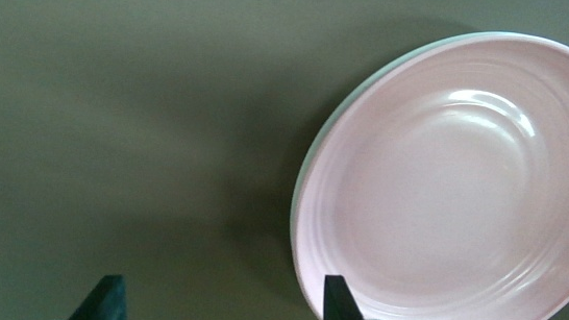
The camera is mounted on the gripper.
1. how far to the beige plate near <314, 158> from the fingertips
approx 8.4 cm
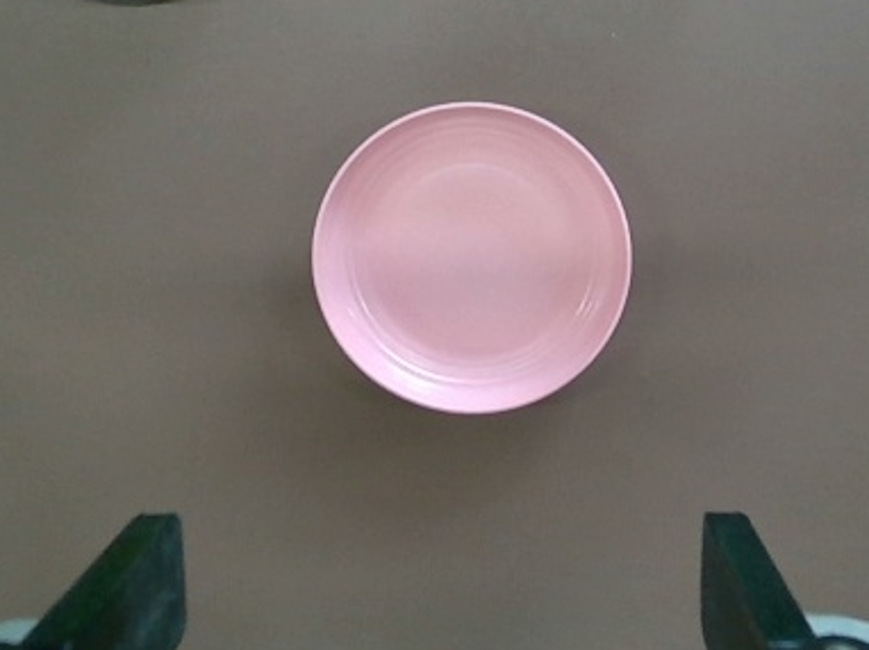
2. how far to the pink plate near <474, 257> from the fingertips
approx 40.6 cm
